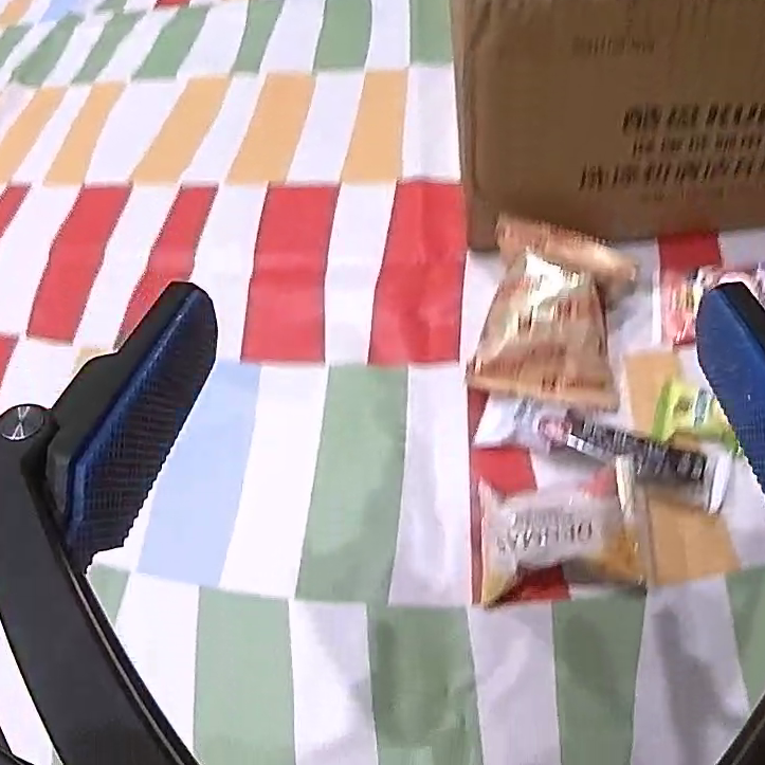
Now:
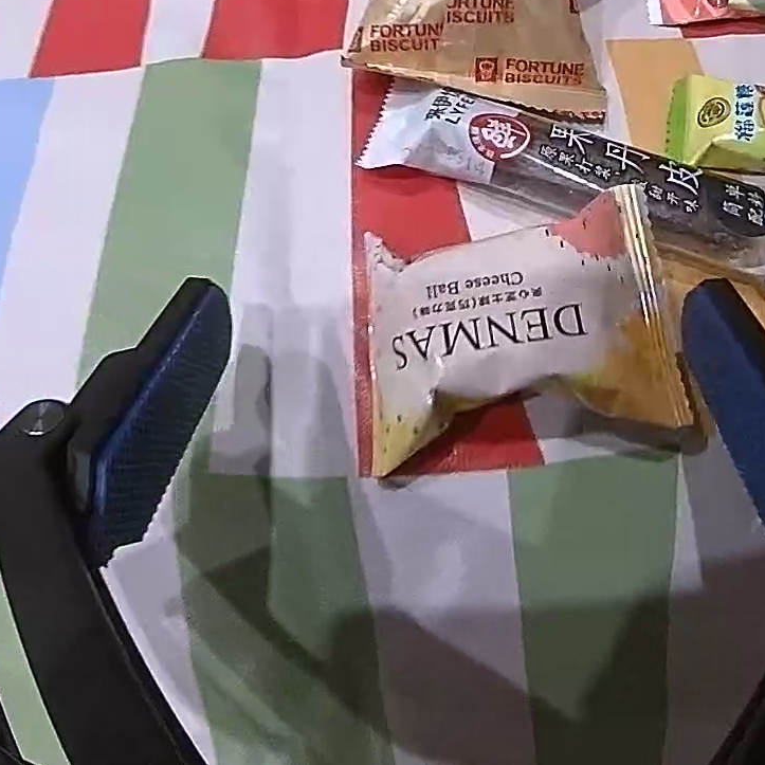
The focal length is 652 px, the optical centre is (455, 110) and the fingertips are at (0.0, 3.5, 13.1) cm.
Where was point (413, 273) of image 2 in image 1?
[507, 506]
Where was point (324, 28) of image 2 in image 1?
[447, 344]
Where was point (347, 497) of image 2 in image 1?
[465, 617]
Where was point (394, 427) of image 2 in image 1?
[495, 581]
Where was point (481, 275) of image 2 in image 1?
[543, 507]
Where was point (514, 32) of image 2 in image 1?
[565, 366]
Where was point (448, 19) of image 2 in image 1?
[526, 359]
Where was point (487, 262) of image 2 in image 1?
[546, 501]
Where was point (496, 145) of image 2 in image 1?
[552, 436]
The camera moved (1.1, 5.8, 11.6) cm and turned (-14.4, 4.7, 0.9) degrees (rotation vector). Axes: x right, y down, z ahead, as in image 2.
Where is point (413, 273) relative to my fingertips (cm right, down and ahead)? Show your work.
Same point in image 1: (507, 506)
Lens distortion: too large to triangulate
Depth by eye ≈ 11.6 cm
Right of the camera = (x - centre x) · depth / focal length = (413 - 455) · 11.6 / 652 = -0.7 cm
Down from the camera = (y - centre y) · depth / focal length = (273 - 110) · 11.6 / 652 = 2.9 cm
Offset = (right, down, depth) - fingertips = (-0.7, 2.9, 11.6) - (0.0, 3.5, 13.1) = (-0.7, -0.6, -1.5) cm
If I closed now, would that point be between the fingertips? yes
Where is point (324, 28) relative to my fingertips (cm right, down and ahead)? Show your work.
Same point in image 1: (447, 344)
Lens distortion: too large to triangulate
Depth by eye ≈ 18.4 cm
Right of the camera = (x - centre x) · depth / focal length = (324 - 455) · 18.4 / 652 = -3.7 cm
Down from the camera = (y - centre y) · depth / focal length = (28 - 110) · 18.4 / 652 = -2.3 cm
Offset = (right, down, depth) - fingertips = (-3.7, -2.3, 18.4) - (0.0, 3.5, 13.1) = (-3.7, -5.8, 5.3) cm
If I closed now, would that point be between the fingertips? no
